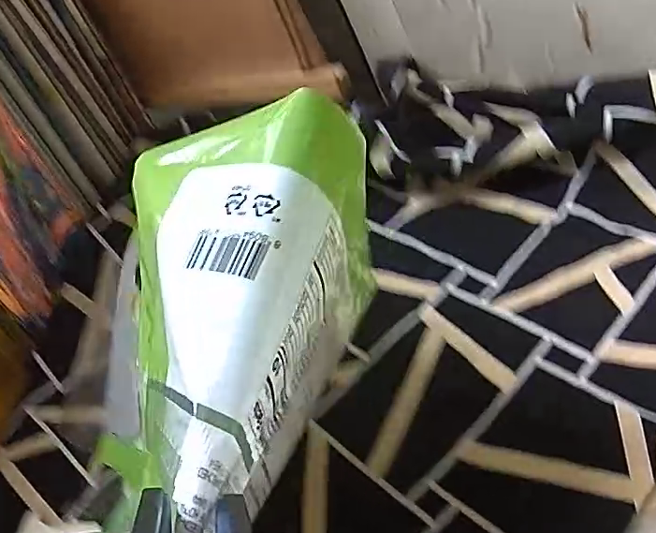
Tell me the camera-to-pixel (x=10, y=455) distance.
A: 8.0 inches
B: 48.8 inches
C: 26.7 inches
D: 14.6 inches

D

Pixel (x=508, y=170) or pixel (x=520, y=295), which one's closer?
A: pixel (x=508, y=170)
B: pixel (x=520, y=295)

B

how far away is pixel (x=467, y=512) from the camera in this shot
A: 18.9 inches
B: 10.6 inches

B

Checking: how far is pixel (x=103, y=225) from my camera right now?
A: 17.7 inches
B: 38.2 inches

A

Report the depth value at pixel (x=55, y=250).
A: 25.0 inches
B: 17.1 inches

B

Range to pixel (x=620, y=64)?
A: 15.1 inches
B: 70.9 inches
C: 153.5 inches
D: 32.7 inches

A

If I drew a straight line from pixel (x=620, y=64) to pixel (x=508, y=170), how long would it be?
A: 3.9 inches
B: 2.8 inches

A

